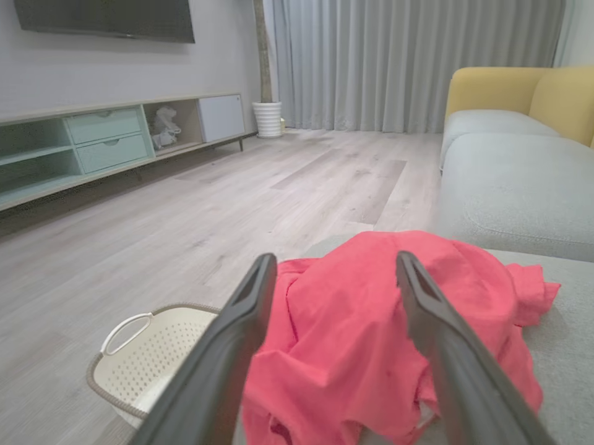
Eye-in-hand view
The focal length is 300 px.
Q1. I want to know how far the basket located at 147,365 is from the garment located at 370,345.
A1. Roughly 0.68 meters.

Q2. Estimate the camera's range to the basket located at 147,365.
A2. The basket located at 147,365 sits about 0.69 meters away.

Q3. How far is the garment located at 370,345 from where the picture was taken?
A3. Somewhere near 0.18 meters.

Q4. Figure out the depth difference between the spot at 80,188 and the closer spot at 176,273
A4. 1.02 meters behind.

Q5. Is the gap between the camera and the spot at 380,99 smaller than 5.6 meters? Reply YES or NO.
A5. YES

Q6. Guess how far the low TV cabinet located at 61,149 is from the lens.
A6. Around 1.60 meters.

